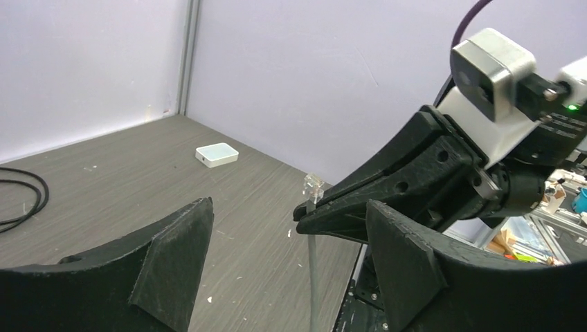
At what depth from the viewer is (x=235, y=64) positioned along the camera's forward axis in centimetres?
91.6

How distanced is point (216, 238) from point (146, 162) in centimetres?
29.4

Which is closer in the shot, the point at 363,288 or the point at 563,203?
the point at 363,288

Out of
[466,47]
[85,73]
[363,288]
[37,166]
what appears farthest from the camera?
[85,73]

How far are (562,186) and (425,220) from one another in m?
1.41

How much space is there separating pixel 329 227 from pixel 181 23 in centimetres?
90.1

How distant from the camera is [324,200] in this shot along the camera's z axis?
0.721 ft

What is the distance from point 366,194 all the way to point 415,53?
64.4 cm

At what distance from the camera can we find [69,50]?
0.64 meters

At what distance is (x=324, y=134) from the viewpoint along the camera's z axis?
0.88 metres

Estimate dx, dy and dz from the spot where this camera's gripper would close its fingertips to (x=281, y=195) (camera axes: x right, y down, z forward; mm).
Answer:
(-28, 52, 622)

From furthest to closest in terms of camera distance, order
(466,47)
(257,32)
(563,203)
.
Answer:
(563,203) → (257,32) → (466,47)

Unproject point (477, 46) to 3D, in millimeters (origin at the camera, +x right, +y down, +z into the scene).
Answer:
(106, -70, 170)

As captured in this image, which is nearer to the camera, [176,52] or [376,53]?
[376,53]

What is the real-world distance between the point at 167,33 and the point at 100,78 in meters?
0.24

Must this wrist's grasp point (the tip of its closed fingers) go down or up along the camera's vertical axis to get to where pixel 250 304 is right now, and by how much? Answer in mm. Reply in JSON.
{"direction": "down", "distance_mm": 201}

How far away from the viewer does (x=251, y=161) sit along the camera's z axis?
879 mm

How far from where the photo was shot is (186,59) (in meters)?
0.95

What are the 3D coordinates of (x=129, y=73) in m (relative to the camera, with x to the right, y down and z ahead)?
(-0.441, -0.255, 0.802)

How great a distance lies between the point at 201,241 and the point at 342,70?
75.4cm

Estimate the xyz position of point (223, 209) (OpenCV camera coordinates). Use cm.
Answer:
(-15.3, 9.2, 65.7)

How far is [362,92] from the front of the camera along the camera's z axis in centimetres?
80.0

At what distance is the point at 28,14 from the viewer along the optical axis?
553 millimetres

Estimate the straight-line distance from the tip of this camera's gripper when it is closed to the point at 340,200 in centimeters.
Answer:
7.2

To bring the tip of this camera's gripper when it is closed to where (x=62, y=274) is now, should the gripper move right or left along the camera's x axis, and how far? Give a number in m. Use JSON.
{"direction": "left", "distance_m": 0.038}

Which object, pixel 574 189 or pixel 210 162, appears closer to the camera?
pixel 210 162

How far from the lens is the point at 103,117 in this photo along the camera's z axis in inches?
30.84
